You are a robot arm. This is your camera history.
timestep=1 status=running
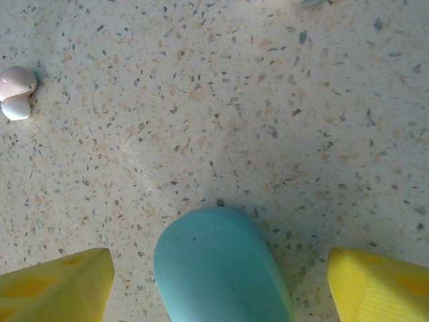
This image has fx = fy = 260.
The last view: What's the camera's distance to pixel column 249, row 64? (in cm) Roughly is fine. Approximately 11 cm.
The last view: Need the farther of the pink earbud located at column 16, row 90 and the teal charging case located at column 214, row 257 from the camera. The pink earbud.
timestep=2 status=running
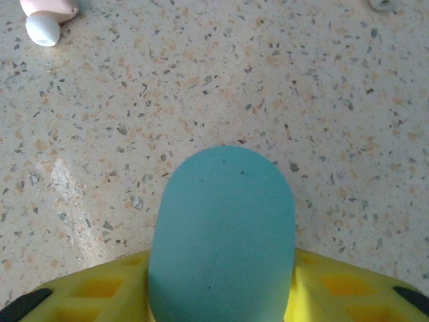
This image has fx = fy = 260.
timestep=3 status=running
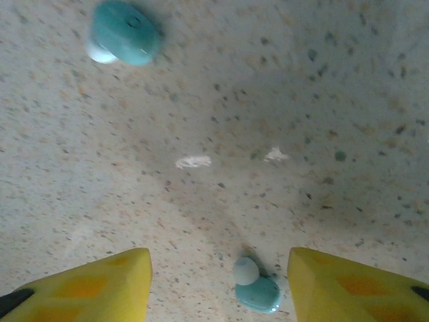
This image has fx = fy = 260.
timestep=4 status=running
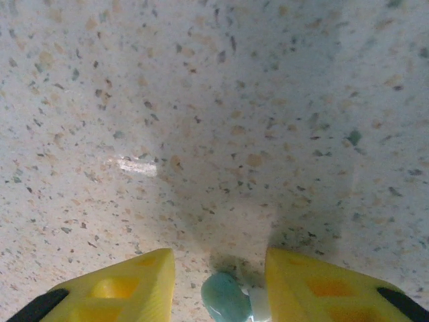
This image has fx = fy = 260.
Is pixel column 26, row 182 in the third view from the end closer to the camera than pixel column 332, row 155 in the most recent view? No.
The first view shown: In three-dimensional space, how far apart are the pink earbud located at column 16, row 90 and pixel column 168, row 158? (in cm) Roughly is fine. Approximately 9 cm.
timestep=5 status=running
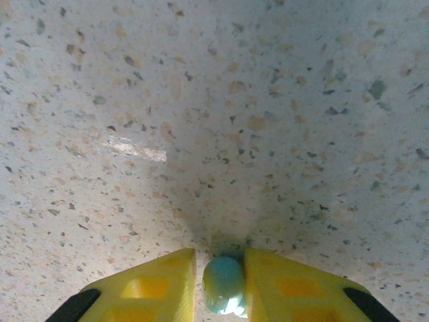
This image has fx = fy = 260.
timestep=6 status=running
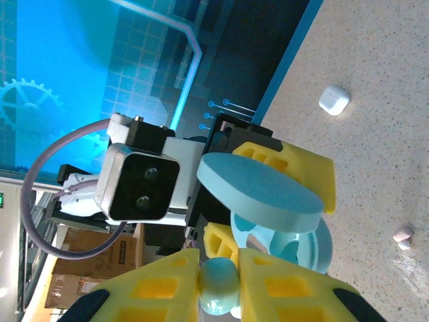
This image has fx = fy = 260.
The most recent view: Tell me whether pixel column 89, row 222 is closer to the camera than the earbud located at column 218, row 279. No.
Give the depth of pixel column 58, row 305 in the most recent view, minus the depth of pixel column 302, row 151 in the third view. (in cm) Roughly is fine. 164 cm.
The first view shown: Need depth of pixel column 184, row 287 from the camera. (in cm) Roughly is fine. Approximately 9 cm.
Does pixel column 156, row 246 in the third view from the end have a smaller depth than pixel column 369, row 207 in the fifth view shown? No.
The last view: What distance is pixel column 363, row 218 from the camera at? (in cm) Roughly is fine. Approximately 38 cm.
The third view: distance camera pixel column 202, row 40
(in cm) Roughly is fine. Approximately 8 cm.
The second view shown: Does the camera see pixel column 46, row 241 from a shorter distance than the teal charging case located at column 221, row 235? No.
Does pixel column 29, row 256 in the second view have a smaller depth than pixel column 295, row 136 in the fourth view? No.
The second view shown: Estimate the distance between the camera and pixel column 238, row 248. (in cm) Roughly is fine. Approximately 7 cm.
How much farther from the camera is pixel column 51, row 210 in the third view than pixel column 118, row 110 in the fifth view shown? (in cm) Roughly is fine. 10 cm.
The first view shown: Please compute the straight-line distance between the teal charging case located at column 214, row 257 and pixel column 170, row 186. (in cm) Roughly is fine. Approximately 4 cm.
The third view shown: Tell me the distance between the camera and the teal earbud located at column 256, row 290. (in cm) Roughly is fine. Approximately 12 cm.
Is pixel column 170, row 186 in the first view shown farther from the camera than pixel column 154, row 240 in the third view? No.
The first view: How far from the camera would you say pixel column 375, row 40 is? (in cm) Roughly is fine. Approximately 10 cm.
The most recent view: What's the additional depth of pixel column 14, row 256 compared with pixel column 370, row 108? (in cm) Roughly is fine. Approximately 426 cm.
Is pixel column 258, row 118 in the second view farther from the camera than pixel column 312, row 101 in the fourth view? Yes.
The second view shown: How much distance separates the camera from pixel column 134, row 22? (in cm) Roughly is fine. Approximately 12 cm.
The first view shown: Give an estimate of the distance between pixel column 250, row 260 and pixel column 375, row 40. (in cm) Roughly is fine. Approximately 9 cm.
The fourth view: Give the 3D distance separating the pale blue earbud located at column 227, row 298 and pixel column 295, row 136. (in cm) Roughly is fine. Approximately 6 cm.
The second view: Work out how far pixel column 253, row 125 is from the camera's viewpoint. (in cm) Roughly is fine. Approximately 11 cm.
